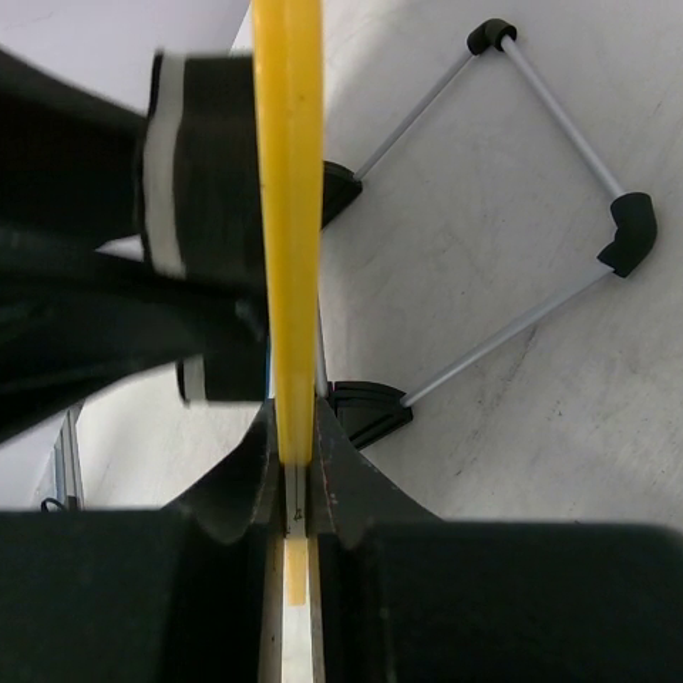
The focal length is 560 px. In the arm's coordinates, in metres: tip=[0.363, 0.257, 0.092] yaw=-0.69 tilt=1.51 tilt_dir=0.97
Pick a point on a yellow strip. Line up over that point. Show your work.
Yellow strip: at (286, 24)
Spot straight below the gripper: (488, 475)
Gap right in the image ≈ 0.088 m, ignoring height (the point only appears left of the landing spot because of the viewpoint)
Gap up in the image ≈ -0.013 m, ignoring height (the point only appears above the landing spot because of the viewpoint)
Image right, in the arm's axes = (cos(yaw), sin(yaw)) = (cos(-0.69), sin(-0.69)) = (0.771, -0.637)
Image up, in the arm's axes = (-sin(yaw), cos(yaw)) = (0.637, 0.771)
Move = gap right · image right + gap up · image up = 0.088 · (0.771, -0.637) + (-0.013) · (0.637, 0.771) = (0.060, -0.066) m
New position = tip + move = (0.363, 0.257) + (0.060, -0.066) = (0.423, 0.191) m
Distance to move = √(0.060² + (-0.066)²) = 0.089 m
Lined up before the move (within 0.02 m)? 0.089 ≥ 0.02, so no
